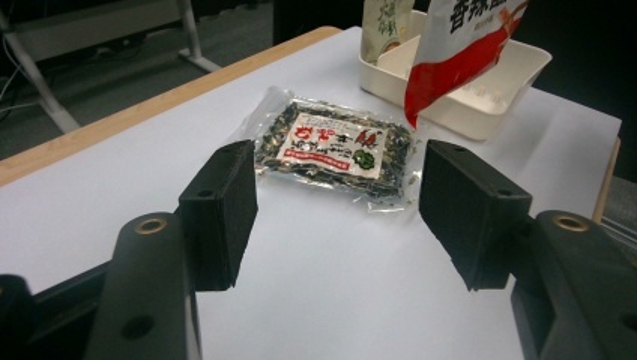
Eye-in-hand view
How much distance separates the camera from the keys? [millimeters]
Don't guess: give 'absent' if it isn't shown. absent
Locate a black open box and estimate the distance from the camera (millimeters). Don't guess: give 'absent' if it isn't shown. absent
